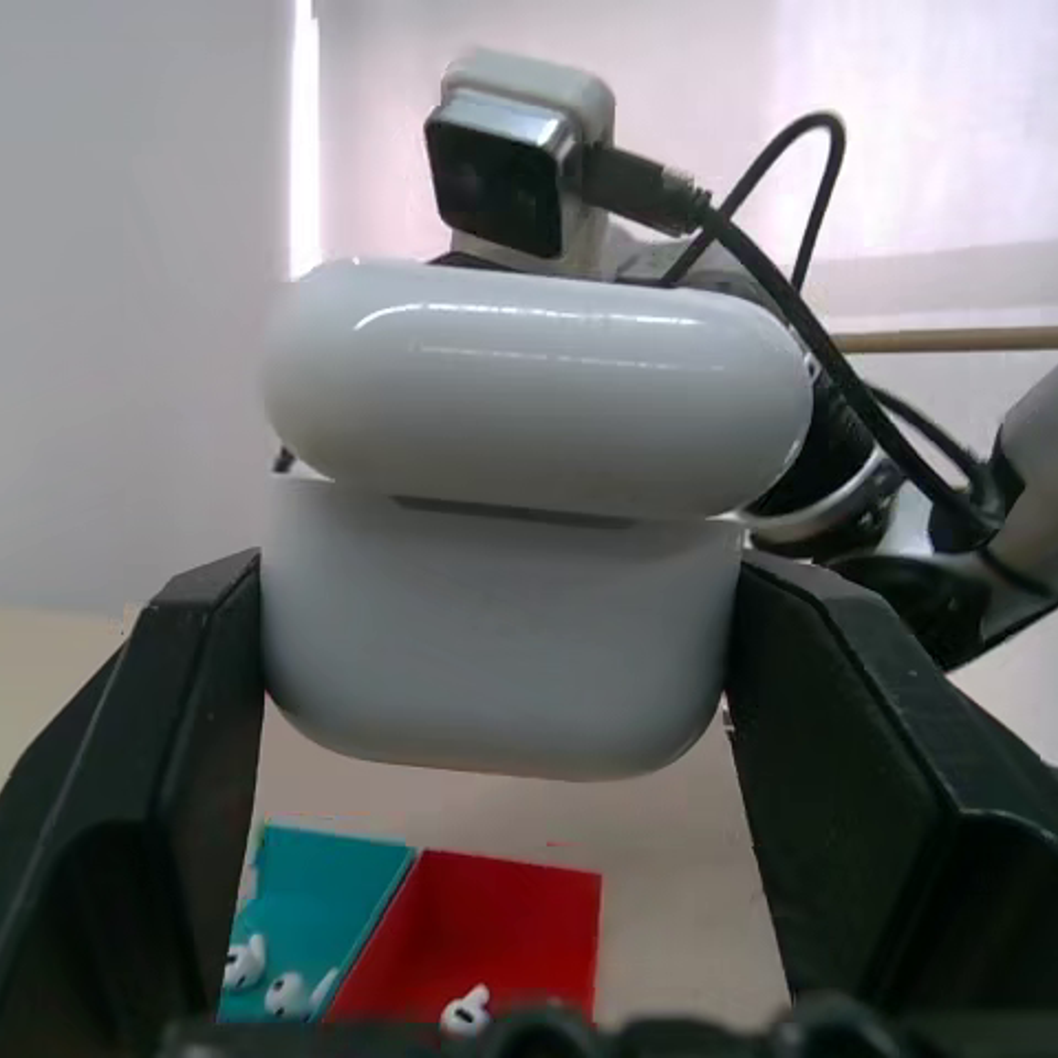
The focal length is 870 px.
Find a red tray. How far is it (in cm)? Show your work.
Pixel: (534, 959)
Endpoints: (373, 935), (598, 941)
Size in the image = √((598 − 373)² + (941 − 935)²) = 225 px
Real size ≈ 8.5 cm
Distance from the camera = focal length × real size ÷ size in the image = 870 × 8.5 ÷ 225 = 32.9 cm
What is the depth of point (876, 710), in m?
0.07
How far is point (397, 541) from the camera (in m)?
0.09
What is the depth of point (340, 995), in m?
0.28
